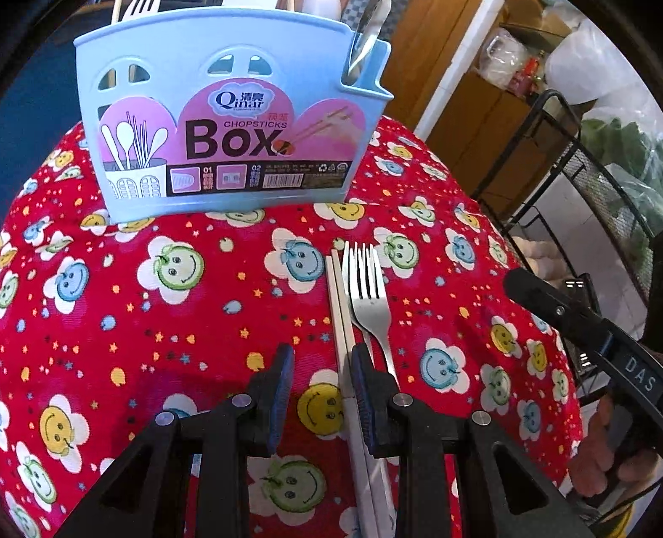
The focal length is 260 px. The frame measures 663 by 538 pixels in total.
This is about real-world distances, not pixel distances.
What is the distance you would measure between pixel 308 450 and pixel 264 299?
0.261ft

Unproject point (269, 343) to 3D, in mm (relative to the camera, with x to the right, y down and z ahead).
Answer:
(-30, 36, 121)

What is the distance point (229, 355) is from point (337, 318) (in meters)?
0.061

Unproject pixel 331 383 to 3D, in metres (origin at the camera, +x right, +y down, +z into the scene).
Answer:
(0.000, 0.056, 0.119)

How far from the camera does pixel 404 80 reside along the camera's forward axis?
101.3 centimetres

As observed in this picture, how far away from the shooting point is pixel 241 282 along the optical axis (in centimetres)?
13.3

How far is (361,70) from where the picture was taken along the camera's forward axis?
0.146m

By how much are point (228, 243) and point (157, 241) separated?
0.043 m

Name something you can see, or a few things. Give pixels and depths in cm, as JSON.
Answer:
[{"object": "red smiley-print cloth", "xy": [162, 316], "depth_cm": 11.0}, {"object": "steel fork", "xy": [368, 299], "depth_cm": 15.6}]

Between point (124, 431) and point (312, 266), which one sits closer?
point (124, 431)

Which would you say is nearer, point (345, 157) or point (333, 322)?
point (333, 322)

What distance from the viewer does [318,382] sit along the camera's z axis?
0.117 meters

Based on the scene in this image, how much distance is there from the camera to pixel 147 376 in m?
0.092

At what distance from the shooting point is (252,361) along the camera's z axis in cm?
11.3

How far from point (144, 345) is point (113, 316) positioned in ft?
0.088

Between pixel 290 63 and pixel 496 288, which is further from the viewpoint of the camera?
pixel 496 288

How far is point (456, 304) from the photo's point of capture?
0.175 m

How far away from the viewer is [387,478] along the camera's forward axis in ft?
0.302
